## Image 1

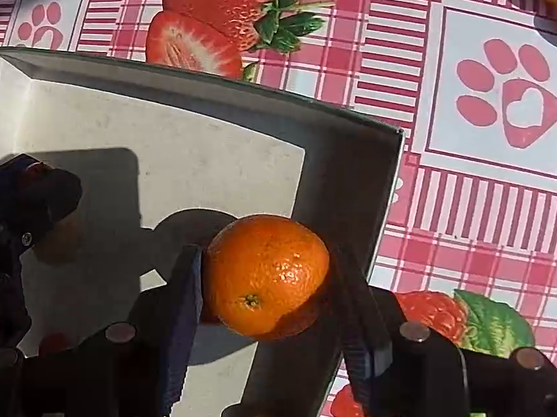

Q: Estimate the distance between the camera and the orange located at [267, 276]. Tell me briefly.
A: Estimated at 10.2 centimetres.
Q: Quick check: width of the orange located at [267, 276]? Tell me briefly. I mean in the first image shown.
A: Roughly 3.3 centimetres.
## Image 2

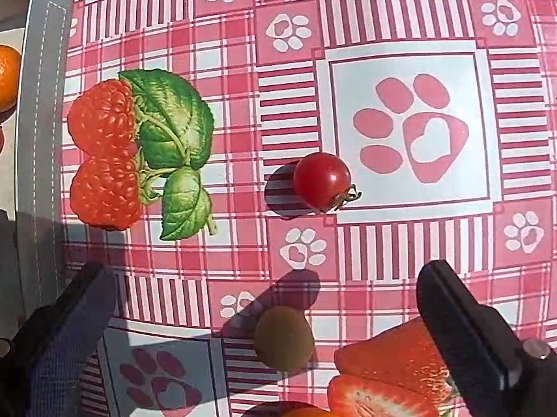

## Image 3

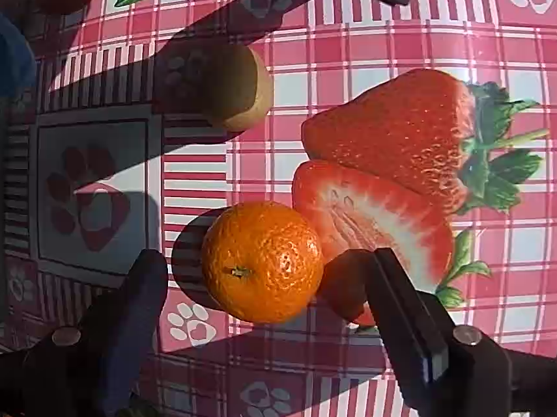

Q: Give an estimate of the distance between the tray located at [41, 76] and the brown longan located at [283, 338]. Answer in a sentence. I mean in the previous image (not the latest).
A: It comes to 17.0 centimetres.
